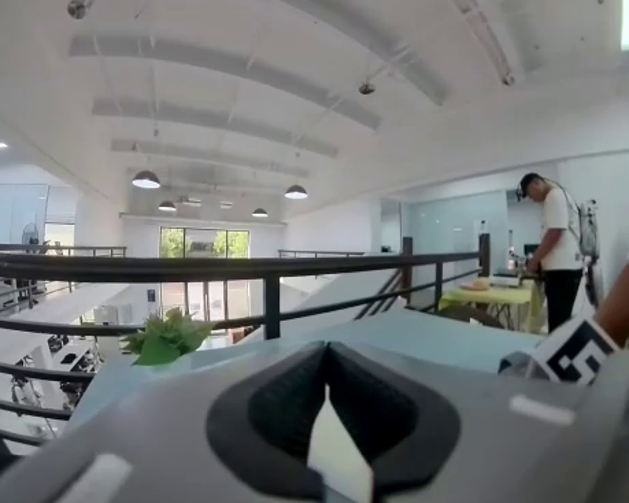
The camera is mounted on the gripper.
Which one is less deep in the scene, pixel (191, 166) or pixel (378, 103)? pixel (378, 103)
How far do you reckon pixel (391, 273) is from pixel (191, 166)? around 18.8 ft
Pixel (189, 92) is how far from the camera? around 9.3 ft
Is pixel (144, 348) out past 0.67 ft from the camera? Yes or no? yes
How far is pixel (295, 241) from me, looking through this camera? around 20.4 ft
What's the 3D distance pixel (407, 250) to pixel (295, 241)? around 11.2 ft
